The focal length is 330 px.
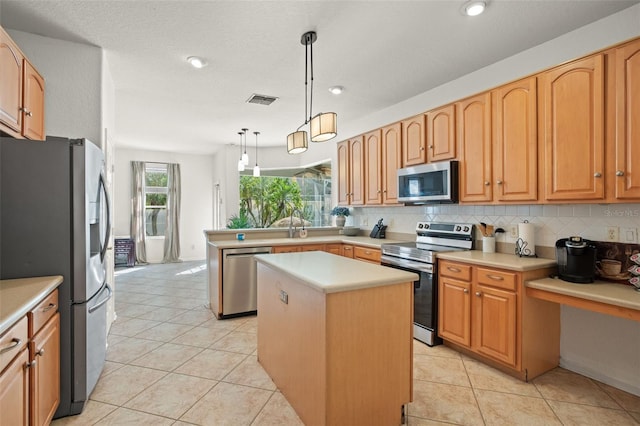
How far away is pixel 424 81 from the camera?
3566 millimetres

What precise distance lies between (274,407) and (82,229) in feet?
5.35

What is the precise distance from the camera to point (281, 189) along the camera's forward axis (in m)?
7.09

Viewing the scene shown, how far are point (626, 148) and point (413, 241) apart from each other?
2.27 metres

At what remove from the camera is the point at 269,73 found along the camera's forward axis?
335cm

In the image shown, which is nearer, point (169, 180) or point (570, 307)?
point (570, 307)

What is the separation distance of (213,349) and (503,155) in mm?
3073

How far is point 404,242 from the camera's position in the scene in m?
3.95

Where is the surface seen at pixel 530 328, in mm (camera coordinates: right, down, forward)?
(1558, 855, 2434)

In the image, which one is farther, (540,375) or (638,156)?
(540,375)

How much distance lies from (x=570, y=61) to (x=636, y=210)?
1140 mm

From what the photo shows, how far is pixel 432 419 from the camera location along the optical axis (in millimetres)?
1987

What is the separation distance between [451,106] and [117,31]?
9.79 ft

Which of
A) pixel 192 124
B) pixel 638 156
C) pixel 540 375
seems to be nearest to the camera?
pixel 638 156

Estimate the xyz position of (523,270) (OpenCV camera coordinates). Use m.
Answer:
(1.46, 0.41, 2.36)

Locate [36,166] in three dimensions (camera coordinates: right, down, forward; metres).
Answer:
(-1.66, -0.27, 1.92)

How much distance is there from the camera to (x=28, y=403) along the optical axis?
60.2 inches

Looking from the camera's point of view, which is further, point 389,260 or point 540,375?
point 389,260

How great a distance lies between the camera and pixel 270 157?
24.3 feet

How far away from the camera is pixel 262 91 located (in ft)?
12.7

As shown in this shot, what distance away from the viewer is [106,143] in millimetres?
3125

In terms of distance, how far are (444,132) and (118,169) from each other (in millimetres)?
7092

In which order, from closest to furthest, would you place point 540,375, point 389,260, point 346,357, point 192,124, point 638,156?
point 346,357, point 638,156, point 540,375, point 389,260, point 192,124
